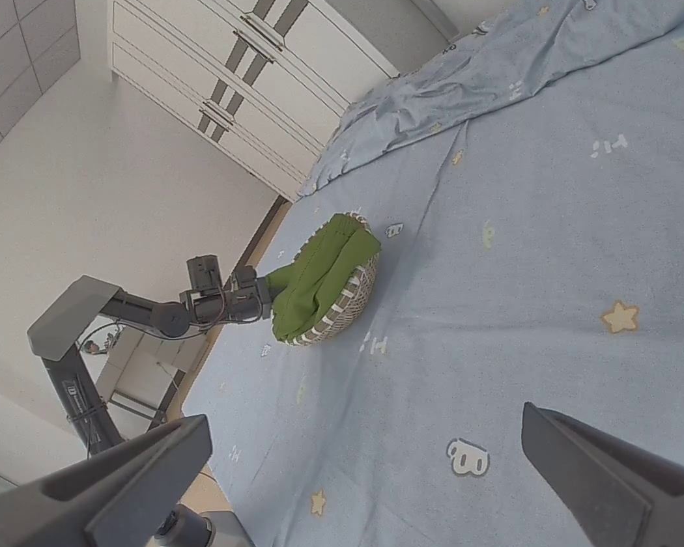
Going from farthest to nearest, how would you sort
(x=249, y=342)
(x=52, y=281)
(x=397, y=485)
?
1. (x=52, y=281)
2. (x=249, y=342)
3. (x=397, y=485)

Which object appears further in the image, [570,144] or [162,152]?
[162,152]

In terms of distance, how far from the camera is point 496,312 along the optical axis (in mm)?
372

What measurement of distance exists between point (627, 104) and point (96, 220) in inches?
151.71

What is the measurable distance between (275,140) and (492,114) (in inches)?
66.53

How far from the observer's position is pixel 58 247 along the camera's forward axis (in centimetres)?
273.8

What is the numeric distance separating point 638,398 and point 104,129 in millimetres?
4205

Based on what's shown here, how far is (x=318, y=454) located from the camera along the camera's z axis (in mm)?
472

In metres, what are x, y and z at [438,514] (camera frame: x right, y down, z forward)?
(0.093, 0.240, 0.288)

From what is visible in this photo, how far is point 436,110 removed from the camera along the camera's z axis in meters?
0.74

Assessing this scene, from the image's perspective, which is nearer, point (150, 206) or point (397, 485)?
point (397, 485)

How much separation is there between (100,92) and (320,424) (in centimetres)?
416.3

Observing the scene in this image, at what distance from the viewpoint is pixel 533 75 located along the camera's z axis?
51.0cm

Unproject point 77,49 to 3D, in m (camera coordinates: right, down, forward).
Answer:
(-2.949, -2.398, 2.684)

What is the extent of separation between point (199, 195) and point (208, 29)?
2230 mm

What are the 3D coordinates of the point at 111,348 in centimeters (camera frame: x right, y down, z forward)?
(-218.3, 72.9, 282.0)

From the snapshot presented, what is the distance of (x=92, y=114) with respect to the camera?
9.493 feet

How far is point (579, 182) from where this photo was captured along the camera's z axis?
1.178 ft

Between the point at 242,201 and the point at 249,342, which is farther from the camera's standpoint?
the point at 242,201

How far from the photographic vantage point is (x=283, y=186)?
8.328ft

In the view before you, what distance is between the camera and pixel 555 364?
0.28 metres

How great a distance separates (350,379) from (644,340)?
0.40 meters

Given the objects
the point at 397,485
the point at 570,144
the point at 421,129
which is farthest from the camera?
the point at 421,129
